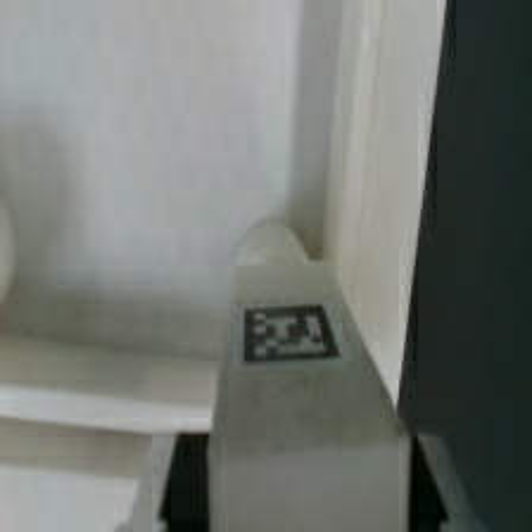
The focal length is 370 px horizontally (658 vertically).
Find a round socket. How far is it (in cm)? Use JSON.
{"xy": [279, 243], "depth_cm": 13.8}
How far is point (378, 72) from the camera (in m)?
0.121
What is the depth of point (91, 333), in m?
0.147
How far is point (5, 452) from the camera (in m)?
0.129
